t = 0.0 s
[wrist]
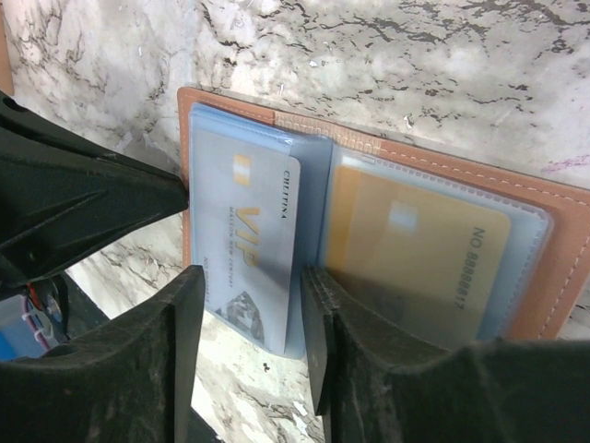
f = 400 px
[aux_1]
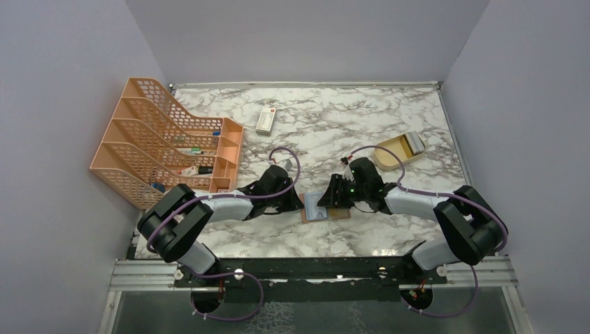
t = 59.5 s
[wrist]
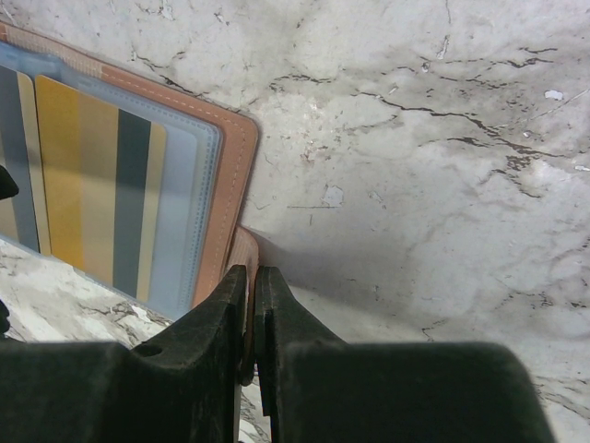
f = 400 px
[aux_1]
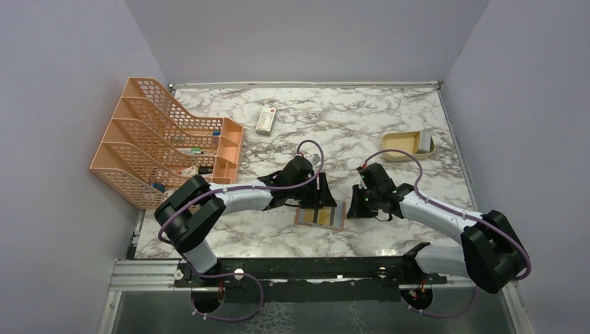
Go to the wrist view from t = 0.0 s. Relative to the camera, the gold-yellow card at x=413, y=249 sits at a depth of 12 centimetres.
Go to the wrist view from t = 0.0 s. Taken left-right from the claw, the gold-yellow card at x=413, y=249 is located 5 centimetres right.
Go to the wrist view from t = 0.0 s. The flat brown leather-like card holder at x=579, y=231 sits 10 centimetres from the gripper's fingertips.
